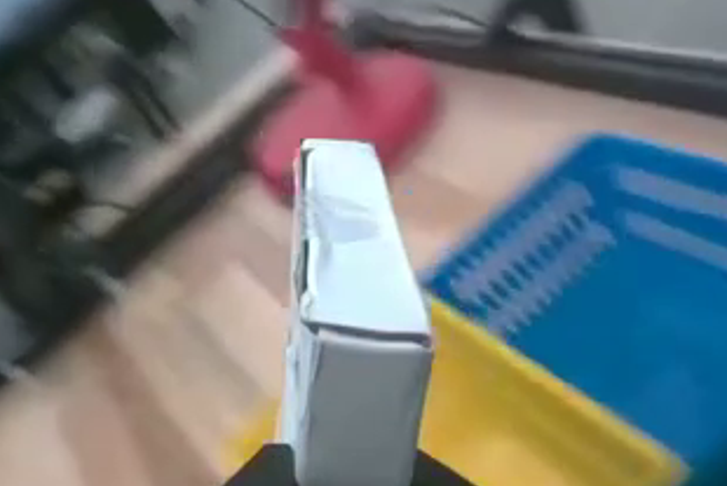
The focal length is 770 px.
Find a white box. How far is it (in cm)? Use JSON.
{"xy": [359, 332], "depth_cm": 8.3}
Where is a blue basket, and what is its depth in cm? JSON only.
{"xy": [676, 273], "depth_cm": 33.9}
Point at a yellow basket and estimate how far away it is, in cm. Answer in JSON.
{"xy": [547, 451], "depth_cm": 31.0}
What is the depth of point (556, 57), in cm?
48.8
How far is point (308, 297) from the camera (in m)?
0.091
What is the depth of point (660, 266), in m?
0.347
